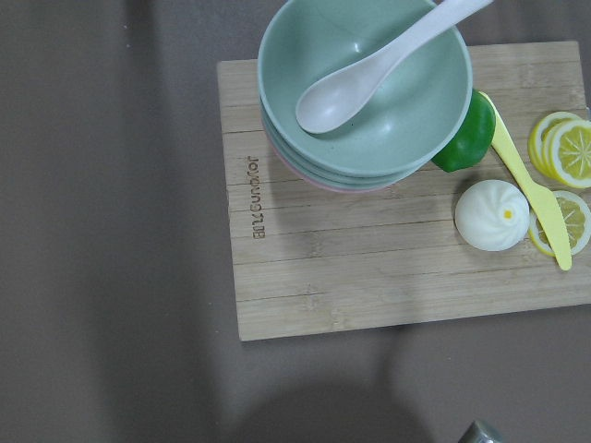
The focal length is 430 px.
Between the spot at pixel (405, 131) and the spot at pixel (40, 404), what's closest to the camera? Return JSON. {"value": "spot at pixel (405, 131)"}
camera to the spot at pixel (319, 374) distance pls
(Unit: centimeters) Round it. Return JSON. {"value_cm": 37}
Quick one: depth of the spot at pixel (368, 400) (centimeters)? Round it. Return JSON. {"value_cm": 37}
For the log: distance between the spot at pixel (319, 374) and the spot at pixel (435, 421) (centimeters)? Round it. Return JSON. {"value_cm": 11}
